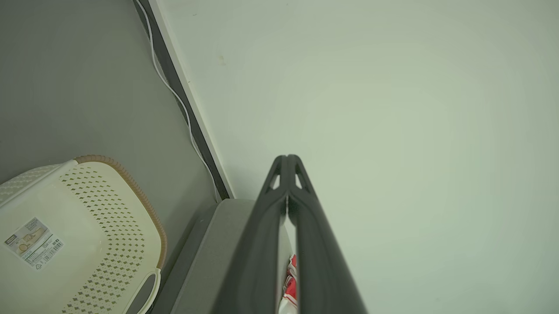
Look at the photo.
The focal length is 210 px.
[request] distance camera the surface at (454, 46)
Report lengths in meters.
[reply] 0.454 meters
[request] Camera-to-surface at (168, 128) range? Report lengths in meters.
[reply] 0.655 meters
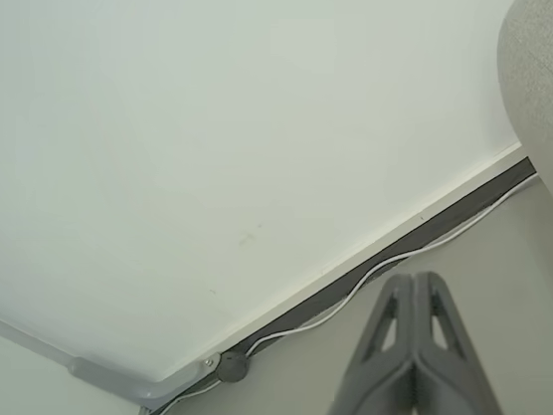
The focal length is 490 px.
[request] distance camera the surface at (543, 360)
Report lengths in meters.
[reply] 0.514 meters
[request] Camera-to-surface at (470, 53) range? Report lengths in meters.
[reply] 0.653 meters
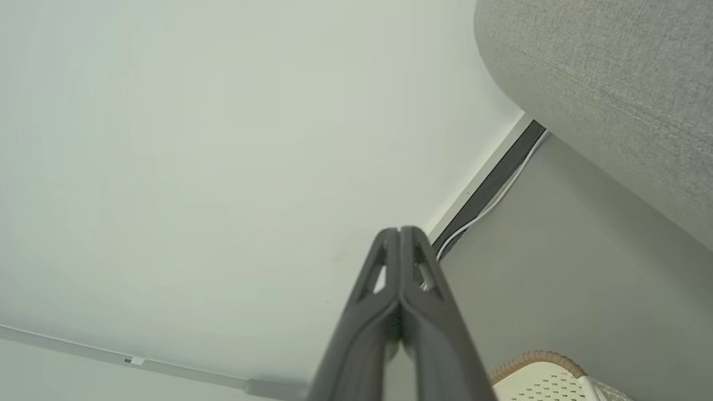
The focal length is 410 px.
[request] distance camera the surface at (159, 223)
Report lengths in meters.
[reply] 0.789 meters
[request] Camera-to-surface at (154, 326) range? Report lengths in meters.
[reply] 0.934 meters
